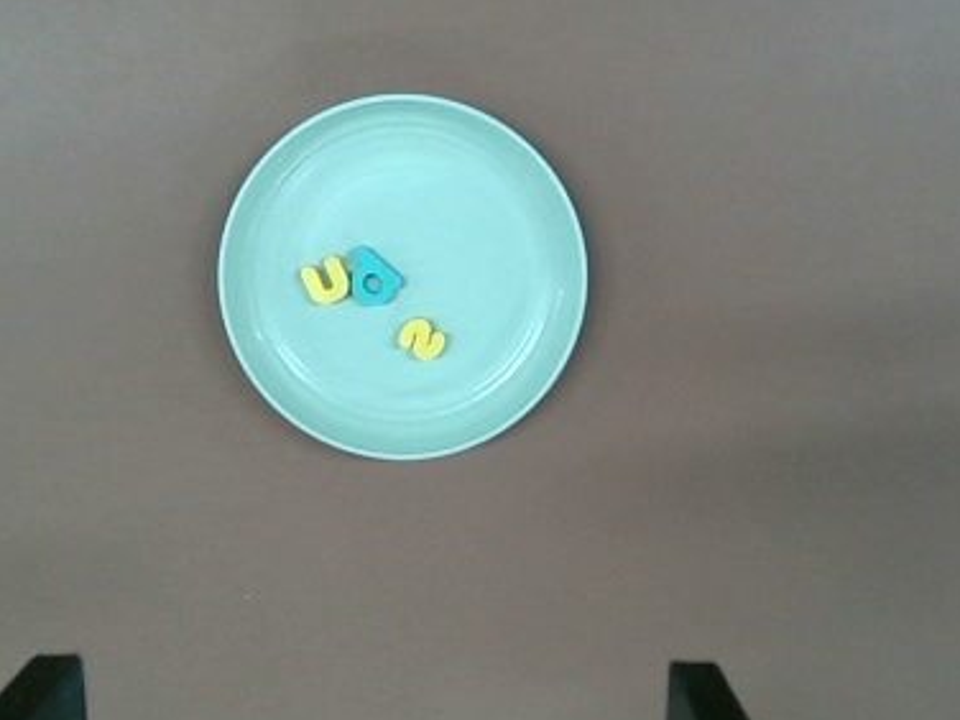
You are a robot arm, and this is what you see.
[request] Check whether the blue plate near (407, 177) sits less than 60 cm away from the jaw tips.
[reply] yes
